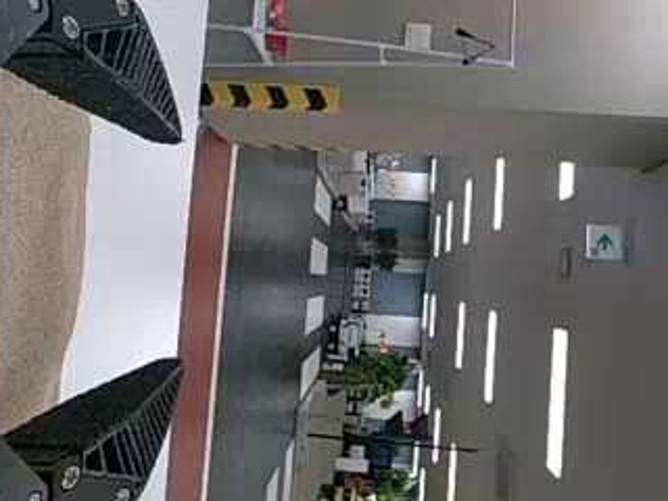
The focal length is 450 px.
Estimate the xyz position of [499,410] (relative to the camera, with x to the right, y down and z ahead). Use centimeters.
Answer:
(207.8, 199.9, 554.7)

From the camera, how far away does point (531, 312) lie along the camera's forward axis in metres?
4.719

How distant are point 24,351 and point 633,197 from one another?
3344 mm

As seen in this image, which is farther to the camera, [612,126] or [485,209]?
[485,209]

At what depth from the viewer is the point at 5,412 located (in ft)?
1.047

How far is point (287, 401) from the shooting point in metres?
5.646

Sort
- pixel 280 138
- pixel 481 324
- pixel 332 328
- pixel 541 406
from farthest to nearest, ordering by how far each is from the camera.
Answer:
pixel 332 328, pixel 481 324, pixel 541 406, pixel 280 138

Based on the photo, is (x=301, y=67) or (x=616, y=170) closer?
(x=301, y=67)

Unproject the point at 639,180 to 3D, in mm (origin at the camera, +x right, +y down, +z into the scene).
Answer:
(1957, -447, 2771)

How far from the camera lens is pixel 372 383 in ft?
28.374

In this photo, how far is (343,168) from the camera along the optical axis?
7958mm

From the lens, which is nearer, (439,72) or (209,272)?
(439,72)

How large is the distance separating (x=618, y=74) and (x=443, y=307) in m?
7.627

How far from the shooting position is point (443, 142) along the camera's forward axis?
2613 millimetres

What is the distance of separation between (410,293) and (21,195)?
10.044 metres

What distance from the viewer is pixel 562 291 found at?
3.905 meters

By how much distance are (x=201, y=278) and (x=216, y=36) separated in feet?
4.630

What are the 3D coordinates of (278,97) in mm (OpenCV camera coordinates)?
(-267, -750, 2227)

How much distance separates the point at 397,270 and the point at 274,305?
19.139ft

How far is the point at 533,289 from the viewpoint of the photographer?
466.9cm

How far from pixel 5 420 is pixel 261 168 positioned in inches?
151.34

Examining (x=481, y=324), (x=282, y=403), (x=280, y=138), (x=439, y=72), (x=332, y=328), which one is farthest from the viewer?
(x=332, y=328)

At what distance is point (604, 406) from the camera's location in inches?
118.63
